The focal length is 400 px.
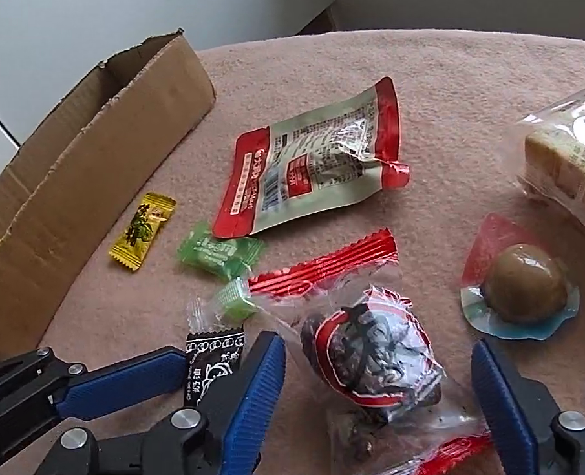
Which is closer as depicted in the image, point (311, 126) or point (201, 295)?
point (201, 295)

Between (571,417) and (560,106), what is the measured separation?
11.1cm

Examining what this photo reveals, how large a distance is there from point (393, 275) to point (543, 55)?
0.563ft

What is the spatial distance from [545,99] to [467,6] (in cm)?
55.0

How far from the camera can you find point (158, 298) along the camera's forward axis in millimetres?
192

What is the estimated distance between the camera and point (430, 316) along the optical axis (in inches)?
5.08

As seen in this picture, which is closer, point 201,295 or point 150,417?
point 150,417

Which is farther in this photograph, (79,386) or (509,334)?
(79,386)

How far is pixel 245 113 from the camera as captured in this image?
0.262 m

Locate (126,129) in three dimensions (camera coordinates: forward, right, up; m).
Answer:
(0.240, -0.112, 0.069)

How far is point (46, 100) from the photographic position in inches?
14.88

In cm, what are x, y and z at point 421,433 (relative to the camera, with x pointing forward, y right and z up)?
(9.2, 3.2, -5.2)

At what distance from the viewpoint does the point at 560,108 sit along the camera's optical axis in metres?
0.116

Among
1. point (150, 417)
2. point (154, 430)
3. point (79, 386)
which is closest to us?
point (154, 430)

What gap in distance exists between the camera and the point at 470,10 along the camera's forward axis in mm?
565

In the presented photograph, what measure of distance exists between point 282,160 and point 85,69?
36.4 cm

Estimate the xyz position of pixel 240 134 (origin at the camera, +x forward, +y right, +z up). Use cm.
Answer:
(24.8, -3.4, 6.5)

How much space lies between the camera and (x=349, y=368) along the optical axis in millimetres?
101

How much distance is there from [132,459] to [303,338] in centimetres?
6.2

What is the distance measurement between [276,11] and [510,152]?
1.940 ft

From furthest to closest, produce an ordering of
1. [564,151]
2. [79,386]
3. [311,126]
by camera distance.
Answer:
[311,126] → [79,386] → [564,151]

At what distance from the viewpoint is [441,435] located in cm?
9.1

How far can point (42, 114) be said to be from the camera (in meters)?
0.378
